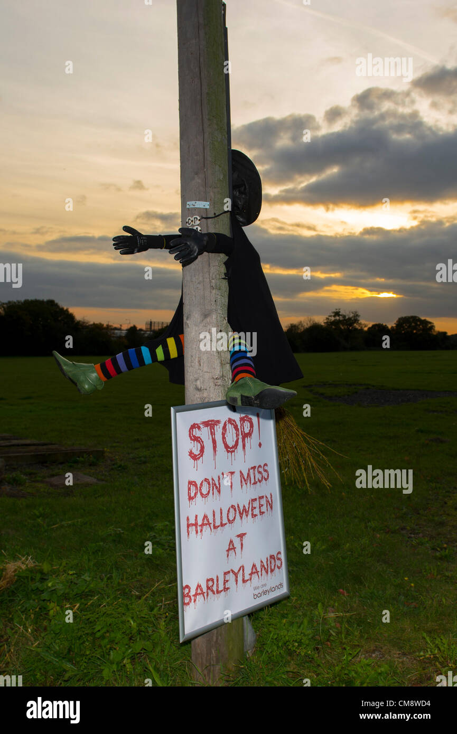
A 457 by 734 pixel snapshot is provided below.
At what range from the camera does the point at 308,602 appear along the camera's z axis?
15.8 feet

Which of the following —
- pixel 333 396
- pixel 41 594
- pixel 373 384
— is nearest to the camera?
pixel 41 594

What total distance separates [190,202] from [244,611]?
2.84m

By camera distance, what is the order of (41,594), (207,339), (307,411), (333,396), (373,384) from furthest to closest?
(373,384) → (333,396) → (307,411) → (41,594) → (207,339)

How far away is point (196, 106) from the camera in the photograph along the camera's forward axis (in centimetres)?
364

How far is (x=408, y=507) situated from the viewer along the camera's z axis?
25.9 feet

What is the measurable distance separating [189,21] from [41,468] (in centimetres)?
830

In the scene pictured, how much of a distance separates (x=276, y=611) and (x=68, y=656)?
1.75 meters

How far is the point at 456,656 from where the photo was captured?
13.2ft

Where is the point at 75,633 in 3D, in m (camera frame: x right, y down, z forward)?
(-1.20, 2.10, 4.16)

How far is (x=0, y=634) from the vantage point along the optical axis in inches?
170

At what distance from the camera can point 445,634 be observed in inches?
172

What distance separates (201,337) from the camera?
3674 mm

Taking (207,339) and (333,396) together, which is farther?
(333,396)

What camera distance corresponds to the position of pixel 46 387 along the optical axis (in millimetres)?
23375

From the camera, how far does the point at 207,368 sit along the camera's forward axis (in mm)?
3660

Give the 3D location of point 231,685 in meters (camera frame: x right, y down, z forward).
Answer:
(0.02, 2.20, 3.67)

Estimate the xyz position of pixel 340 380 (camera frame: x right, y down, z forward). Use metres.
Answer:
(5.71, 0.71, 27.05)

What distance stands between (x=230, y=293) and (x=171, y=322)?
655 millimetres

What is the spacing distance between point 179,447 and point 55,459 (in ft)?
25.9

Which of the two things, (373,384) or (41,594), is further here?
(373,384)

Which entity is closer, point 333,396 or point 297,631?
point 297,631

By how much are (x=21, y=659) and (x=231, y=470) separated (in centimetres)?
219
